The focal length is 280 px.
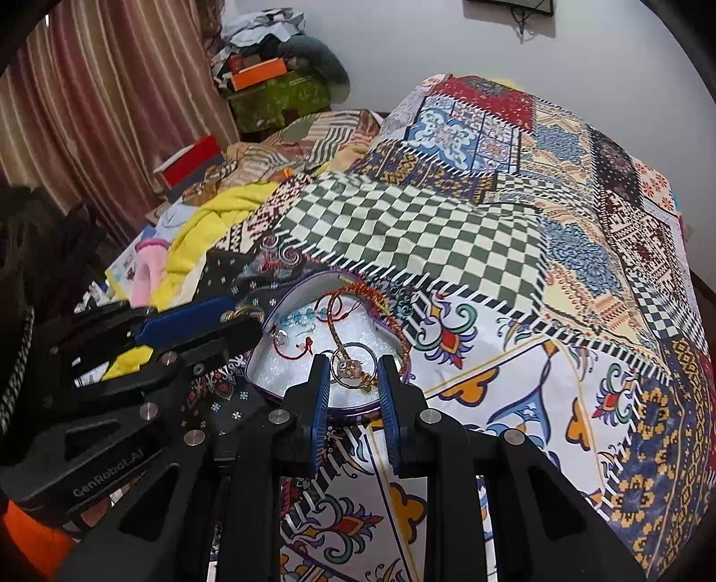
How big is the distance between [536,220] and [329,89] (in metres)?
1.66

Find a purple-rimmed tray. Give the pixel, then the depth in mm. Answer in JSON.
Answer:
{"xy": [298, 370], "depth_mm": 169}

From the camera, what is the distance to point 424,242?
21.5cm

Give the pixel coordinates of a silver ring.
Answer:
(354,364)

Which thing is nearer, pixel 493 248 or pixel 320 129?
pixel 493 248

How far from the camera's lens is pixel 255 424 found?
72 mm

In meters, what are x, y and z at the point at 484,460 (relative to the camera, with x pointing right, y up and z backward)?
(0.038, -0.046, -0.060)

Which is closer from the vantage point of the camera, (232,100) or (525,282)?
(525,282)

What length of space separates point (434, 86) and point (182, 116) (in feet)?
4.82

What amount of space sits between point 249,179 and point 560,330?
2.463 feet

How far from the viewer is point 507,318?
0.535 feet

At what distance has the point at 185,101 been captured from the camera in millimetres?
1102

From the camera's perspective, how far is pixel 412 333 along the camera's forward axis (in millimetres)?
190

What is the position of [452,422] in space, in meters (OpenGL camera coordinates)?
(0.031, -0.038, -0.073)

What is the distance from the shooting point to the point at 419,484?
0.435 ft

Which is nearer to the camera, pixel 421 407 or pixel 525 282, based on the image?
pixel 421 407

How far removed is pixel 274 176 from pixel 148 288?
1.404 feet

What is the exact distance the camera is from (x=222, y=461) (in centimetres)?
6.2

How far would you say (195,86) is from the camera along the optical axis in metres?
1.08
